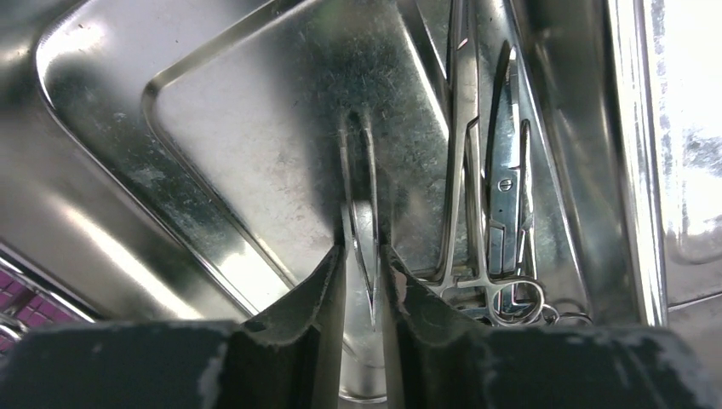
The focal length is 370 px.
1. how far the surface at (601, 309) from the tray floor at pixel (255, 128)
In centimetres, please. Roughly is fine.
16 centimetres
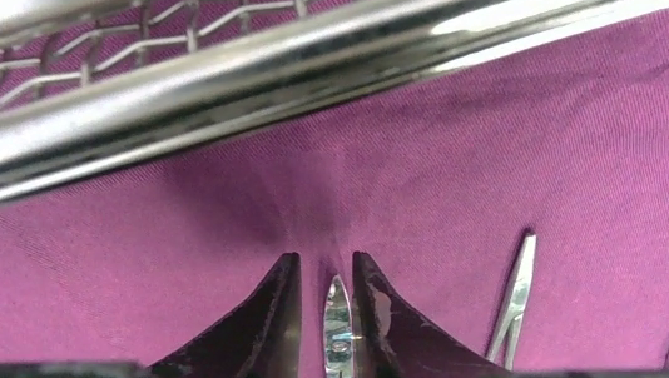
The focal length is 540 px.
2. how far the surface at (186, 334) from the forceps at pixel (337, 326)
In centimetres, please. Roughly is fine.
5 centimetres
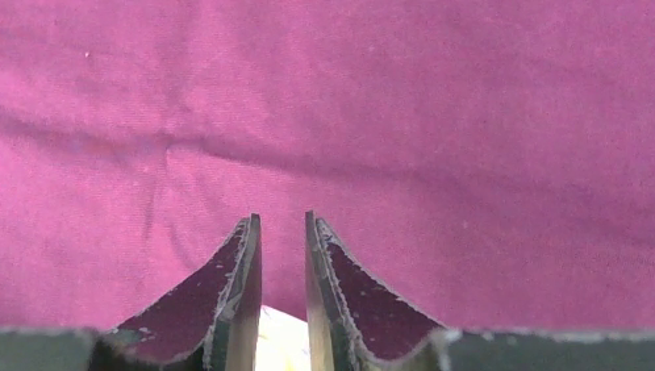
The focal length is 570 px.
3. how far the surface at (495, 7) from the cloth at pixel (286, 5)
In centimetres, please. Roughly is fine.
9 centimetres
